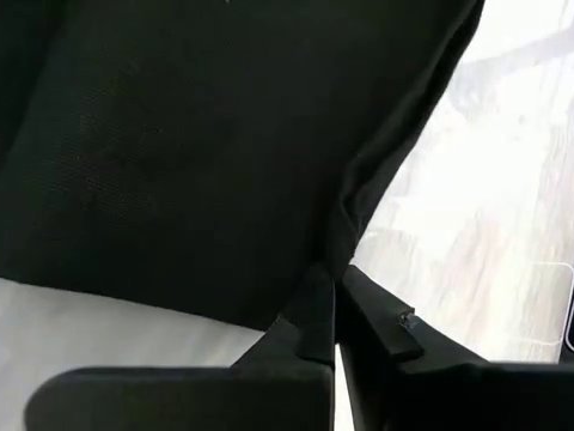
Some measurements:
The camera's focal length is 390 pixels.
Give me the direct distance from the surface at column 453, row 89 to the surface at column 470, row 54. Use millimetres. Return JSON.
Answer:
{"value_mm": 16}
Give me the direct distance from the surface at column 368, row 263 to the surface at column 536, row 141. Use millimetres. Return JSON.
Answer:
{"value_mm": 103}
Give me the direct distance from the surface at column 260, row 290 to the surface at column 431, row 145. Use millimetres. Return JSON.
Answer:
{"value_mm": 77}
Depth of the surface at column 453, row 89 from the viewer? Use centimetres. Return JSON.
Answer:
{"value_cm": 13.7}
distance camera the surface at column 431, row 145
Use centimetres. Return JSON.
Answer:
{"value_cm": 13.3}
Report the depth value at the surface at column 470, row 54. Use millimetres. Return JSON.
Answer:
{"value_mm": 140}
